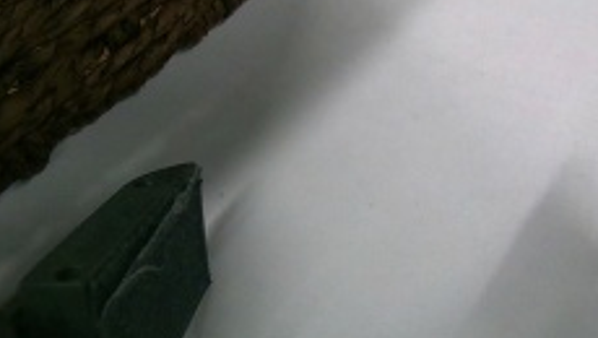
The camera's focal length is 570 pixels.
the brown basket at (3, 16) distance to camera = 9.4cm
estimated depth of the spot at pixel (466, 243) = 10.2cm
depth reading for the spot at pixel (336, 279) = 10.2cm
the spot at pixel (466, 243) to the spot at pixel (586, 55) dist = 5.4cm
range to the spot at pixel (534, 336) = 9.3cm
the spot at pixel (490, 305) depth value = 9.6cm
distance from camera to the spot at pixel (3, 201) = 11.5cm
the spot at pixel (383, 258) z distance from camera = 10.2cm
